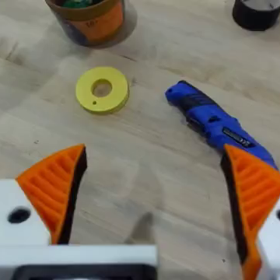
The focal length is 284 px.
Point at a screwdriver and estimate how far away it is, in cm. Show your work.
Location: (216, 125)
Edges: (208, 143), (234, 118)
Size in the image = √((234 − 208)² + (143 − 118)²) = 36 px
Real size ≈ 5.6 cm
Depth = focal length × real size ÷ size in the image = 284 × 5.6 ÷ 36 = 44.2 cm
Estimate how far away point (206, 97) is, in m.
0.444
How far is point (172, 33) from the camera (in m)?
0.538
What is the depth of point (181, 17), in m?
0.551
